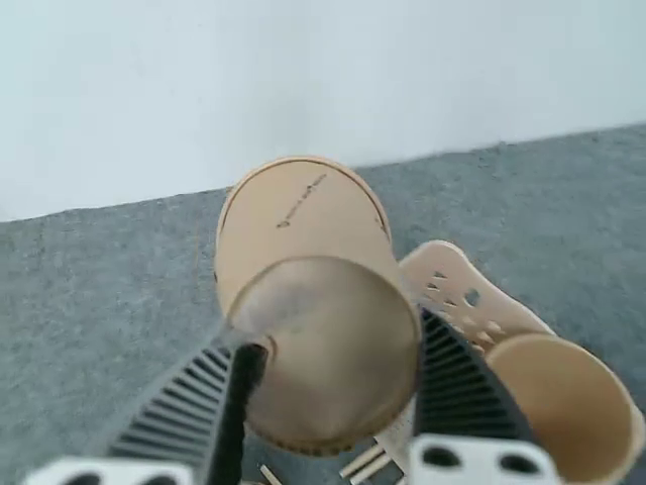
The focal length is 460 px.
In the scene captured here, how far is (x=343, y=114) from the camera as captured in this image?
1.515ft

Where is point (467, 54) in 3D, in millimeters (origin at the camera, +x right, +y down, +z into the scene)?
(140, -164, 415)

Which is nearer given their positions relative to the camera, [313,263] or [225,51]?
[313,263]

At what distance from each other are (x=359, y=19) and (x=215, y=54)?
123 millimetres

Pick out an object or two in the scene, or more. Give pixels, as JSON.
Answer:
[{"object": "held cup", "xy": [304, 232]}]

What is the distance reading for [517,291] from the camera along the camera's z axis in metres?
0.435

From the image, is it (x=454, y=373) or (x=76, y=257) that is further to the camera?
(x=76, y=257)

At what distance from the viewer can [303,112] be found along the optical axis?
45.3 centimetres

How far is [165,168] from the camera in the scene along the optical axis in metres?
0.457

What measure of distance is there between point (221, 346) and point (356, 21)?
342 millimetres

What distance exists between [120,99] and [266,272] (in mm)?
367

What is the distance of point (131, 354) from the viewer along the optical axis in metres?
0.350

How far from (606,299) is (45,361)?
499 mm

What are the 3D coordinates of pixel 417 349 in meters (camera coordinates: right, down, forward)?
(0.024, 0.025, 0.104)

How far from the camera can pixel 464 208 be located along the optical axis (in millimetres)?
466

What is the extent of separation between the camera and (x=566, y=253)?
46.6cm

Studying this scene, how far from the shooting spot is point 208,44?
1.239 ft

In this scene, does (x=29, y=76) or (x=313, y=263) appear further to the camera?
(x=29, y=76)
